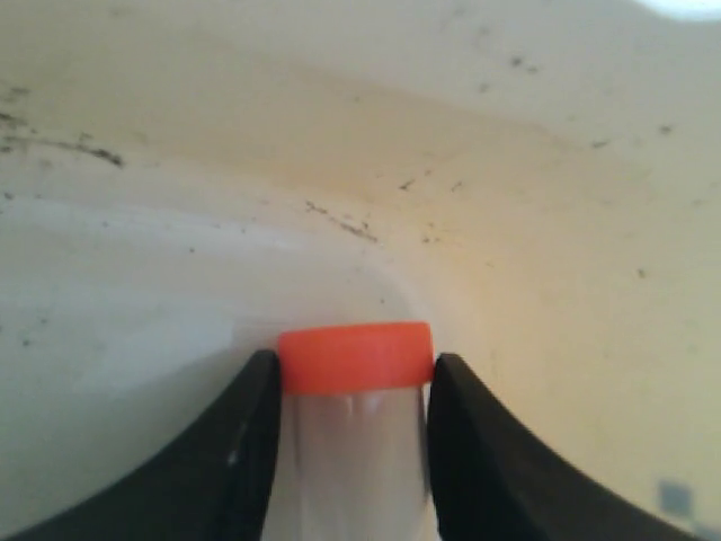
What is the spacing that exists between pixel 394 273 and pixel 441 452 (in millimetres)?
46

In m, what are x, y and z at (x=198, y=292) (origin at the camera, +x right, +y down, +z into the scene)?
(-0.035, 0.010, 0.122)

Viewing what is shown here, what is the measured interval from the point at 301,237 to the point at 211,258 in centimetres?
2.1

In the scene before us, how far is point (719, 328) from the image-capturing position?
195 mm

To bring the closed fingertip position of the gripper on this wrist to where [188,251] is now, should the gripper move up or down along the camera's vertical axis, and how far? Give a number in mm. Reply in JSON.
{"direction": "up", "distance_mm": 32}

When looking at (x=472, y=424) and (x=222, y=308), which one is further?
(x=222, y=308)

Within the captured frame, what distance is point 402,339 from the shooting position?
0.12 metres

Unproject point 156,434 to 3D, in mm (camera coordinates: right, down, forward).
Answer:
(-41, 38, 114)

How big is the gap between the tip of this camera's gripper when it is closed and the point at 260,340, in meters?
0.03

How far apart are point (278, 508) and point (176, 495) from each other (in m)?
0.06

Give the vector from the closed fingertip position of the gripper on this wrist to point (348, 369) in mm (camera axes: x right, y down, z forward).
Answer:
(-4, -7, -2)

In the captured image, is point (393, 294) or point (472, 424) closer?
point (472, 424)

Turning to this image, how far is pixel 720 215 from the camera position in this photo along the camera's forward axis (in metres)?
0.20

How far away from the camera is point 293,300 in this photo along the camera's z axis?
13.3 centimetres

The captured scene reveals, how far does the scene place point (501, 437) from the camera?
0.278 ft

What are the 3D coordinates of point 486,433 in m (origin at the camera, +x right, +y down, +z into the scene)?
(0.020, 0.029, 0.086)

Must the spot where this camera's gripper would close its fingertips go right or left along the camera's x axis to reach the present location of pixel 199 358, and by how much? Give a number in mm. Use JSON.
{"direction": "left", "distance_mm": 36}

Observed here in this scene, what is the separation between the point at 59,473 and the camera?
10.6cm

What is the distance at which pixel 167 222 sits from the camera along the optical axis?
11.6 centimetres

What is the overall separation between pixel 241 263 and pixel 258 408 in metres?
0.04

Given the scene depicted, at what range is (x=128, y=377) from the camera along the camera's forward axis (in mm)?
113

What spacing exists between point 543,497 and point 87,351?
8.6 cm

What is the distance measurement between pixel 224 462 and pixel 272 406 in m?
0.03

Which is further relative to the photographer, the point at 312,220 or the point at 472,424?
the point at 312,220

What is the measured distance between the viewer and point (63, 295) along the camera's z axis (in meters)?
0.11
